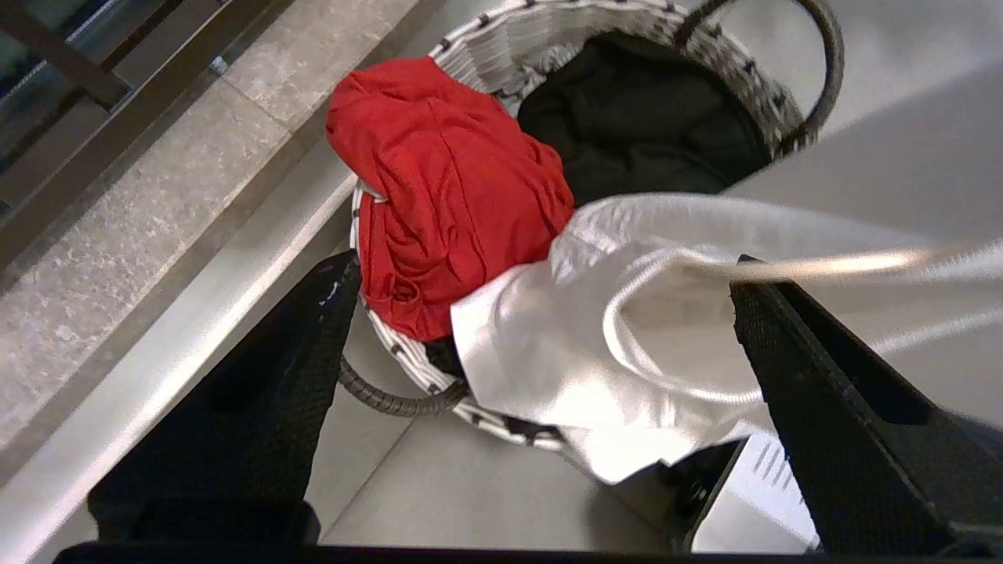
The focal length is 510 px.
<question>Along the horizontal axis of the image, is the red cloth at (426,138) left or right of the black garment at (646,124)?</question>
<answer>left</answer>
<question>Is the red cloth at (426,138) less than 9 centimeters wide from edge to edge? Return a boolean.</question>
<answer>False</answer>
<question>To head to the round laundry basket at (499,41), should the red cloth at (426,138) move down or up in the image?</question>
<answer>up</answer>
